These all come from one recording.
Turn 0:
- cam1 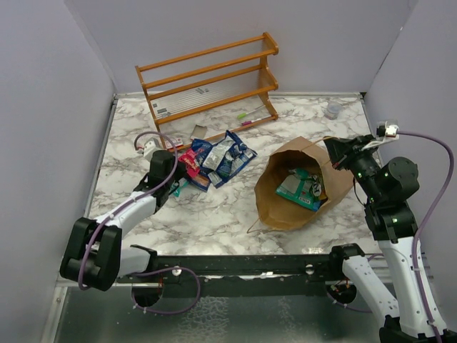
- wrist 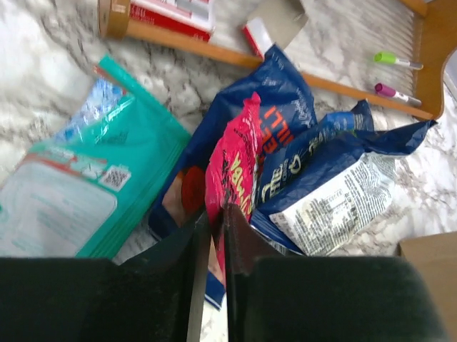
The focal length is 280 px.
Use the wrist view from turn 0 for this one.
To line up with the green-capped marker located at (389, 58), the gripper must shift right.
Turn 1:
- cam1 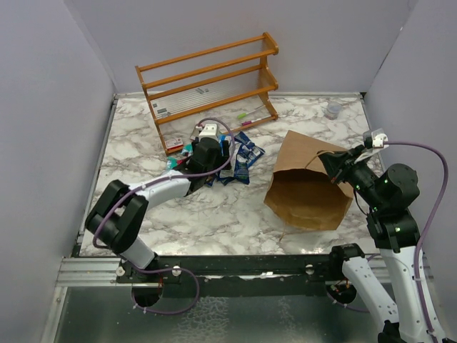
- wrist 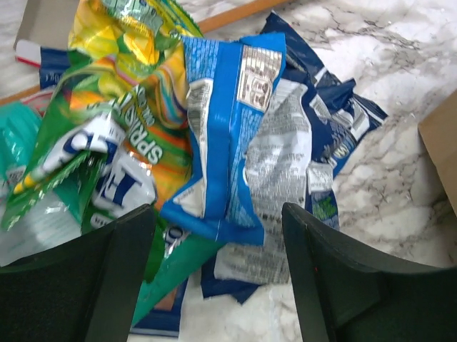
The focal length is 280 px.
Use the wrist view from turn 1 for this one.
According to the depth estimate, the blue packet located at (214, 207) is 0.161m from the camera.
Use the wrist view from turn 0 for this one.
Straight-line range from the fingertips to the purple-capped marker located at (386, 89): 0.336m.
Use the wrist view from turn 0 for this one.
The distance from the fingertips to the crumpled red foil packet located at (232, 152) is 0.032m.
